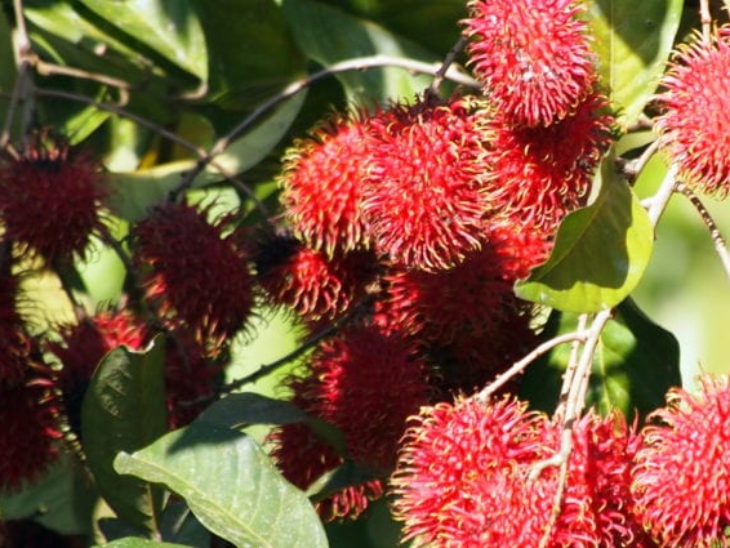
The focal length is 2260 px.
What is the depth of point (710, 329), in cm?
101.5
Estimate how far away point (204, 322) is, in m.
0.86
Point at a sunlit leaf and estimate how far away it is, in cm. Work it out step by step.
Pixel: (125, 427)
Edges: (120, 517), (128, 350)
Size in the image = √((128 - 120)² + (517 - 350)²) = 167 px
Physical size ≈ 6.2 cm
Distance from the camera = focal length · physical size / size in the image = 2260 · 6.2 / 167 = 83.9 cm
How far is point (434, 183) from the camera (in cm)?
75.6
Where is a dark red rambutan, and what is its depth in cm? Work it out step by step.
Pixel: (426, 185)
Edges: (423, 270), (428, 96)
Size in the image = √((428 - 423)² + (270 - 96)²) = 174 px
Physical size ≈ 5.9 cm
Distance from the camera = focal length · physical size / size in the image = 2260 · 5.9 / 174 = 76.6 cm
